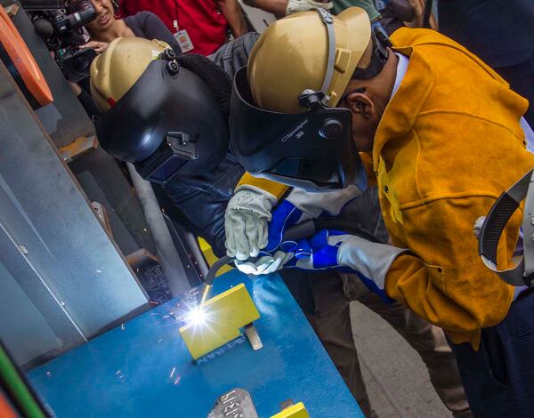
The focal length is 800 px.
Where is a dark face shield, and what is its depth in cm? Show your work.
Position in the image: (294, 143)
Edges: (230, 115), (365, 175)
Span in the image = √((365 − 230)² + (175 − 115)²) = 148 px
Actual span ≈ 26.5 cm
Distance = focal length × actual span ÷ span in the image = 800 × 26.5 ÷ 148 = 143.2 cm
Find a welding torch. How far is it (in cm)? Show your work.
Position in the image: (293, 236)
Edges: (202, 284), (357, 221)
Span in the image = √((357 − 202)² + (284 − 221)²) = 167 px
Actual span ≈ 36.0 cm
Distance = focal length × actual span ÷ span in the image = 800 × 36.0 ÷ 167 = 172.5 cm
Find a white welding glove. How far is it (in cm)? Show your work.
Position in the image: (293, 217)
Edges: (242, 271), (355, 186)
Span in the image = √((355 − 242)² + (271 − 186)²) = 141 px
Actual span ≈ 30.4 cm
Distance = focal length × actual span ÷ span in the image = 800 × 30.4 ÷ 141 = 172.5 cm
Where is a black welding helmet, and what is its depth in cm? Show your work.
Position in the image: (301, 102)
Edges: (288, 184), (317, 10)
Span in the image = √((317 − 288)² + (184 − 10)²) = 176 px
Actual span ≈ 30.4 cm
Distance = focal length × actual span ÷ span in the image = 800 × 30.4 ÷ 176 = 138.2 cm
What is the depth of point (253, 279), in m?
1.79
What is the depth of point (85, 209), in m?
1.75
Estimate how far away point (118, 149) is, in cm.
178.0
